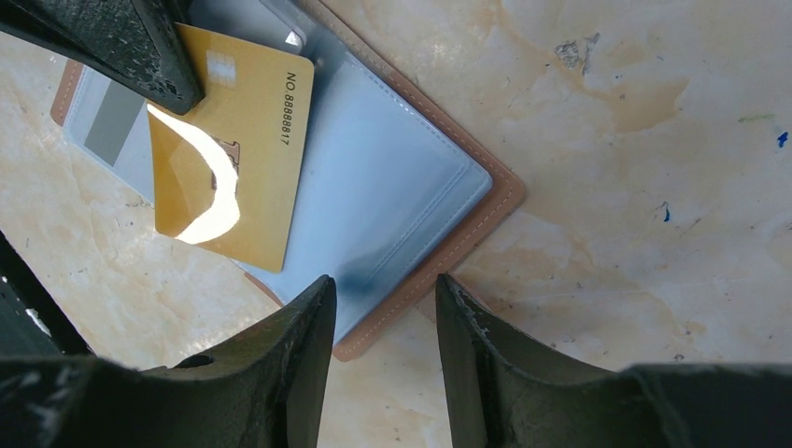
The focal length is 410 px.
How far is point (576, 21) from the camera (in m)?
0.115
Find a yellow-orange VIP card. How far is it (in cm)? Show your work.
Pixel: (226, 148)
Endpoints: (150, 133), (301, 162)
Size in pixels = √((301 − 150)² + (162 − 133)²) = 154 px
True size ≈ 5.5 cm
Depth = focal length × true size ÷ size in pixels = 410 × 5.5 ÷ 154 = 14.6 cm
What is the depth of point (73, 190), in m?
0.182
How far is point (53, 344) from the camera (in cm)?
21.9
